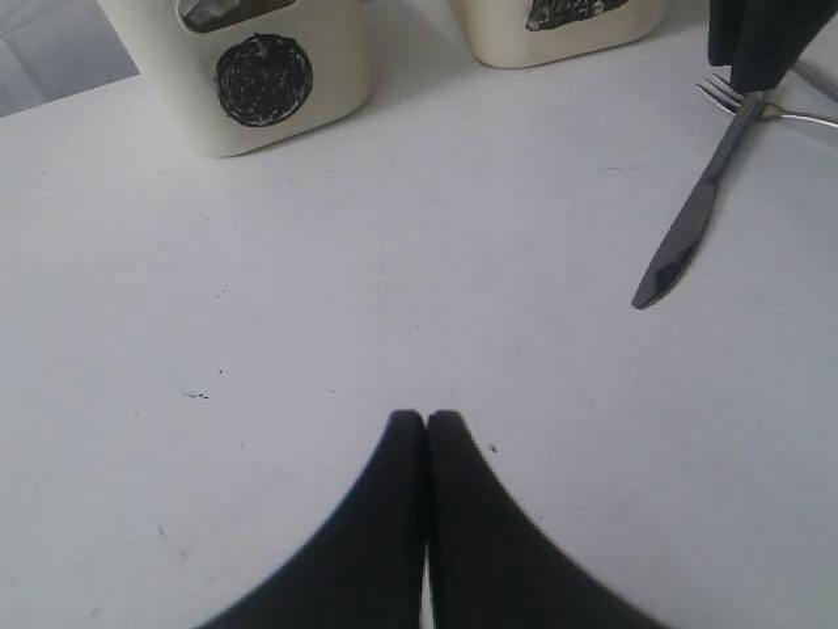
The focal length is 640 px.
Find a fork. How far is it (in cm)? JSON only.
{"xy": [714, 88], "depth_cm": 43.2}
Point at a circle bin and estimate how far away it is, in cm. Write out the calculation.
Pixel: (252, 72)
Edges: (144, 77), (369, 77)
Apparent span = 369 - 144 = 225 px
True span ≈ 15.8 cm
Distance from the camera = focal length × true span / apparent span = 640 × 15.8 / 225 = 44.9 cm
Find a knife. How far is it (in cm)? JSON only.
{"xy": [676, 252], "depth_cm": 32.9}
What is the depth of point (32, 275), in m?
0.425
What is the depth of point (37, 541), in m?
0.277
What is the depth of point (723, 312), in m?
0.296
